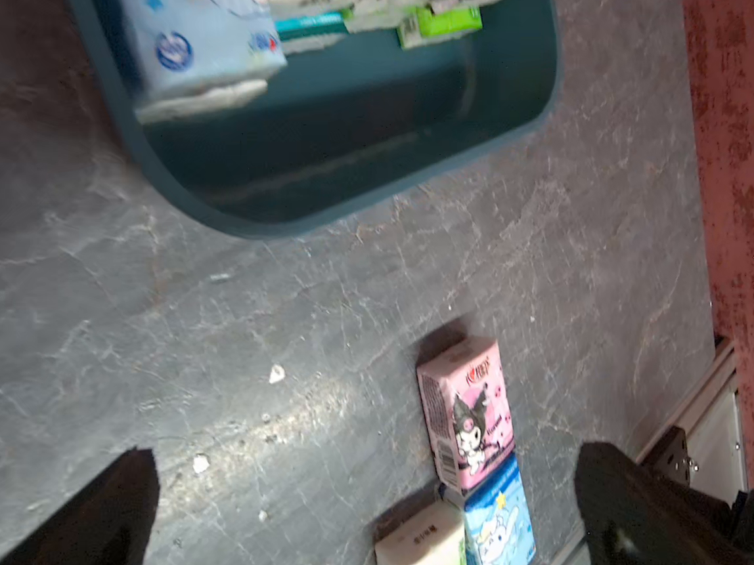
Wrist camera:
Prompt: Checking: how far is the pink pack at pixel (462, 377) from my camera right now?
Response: around 26.5 centimeters

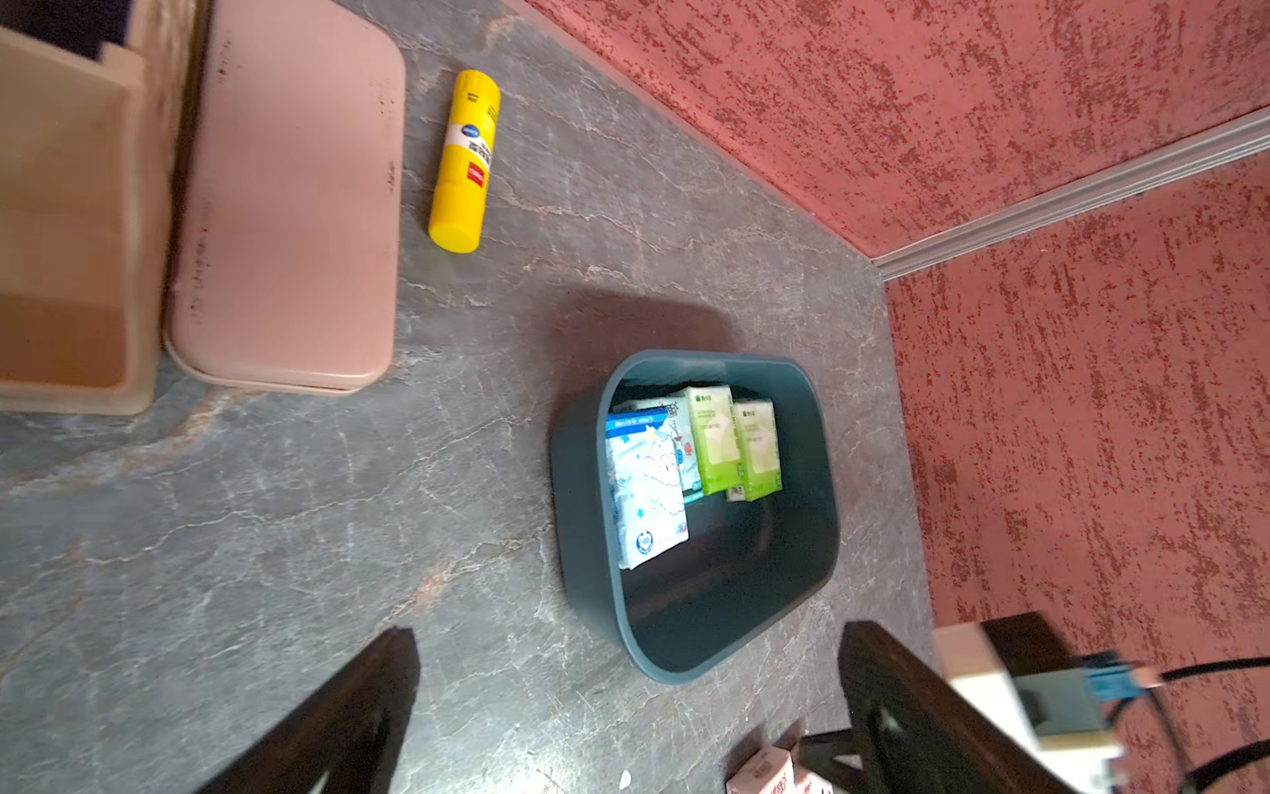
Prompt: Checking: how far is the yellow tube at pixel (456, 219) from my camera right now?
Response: around 23.0 centimeters

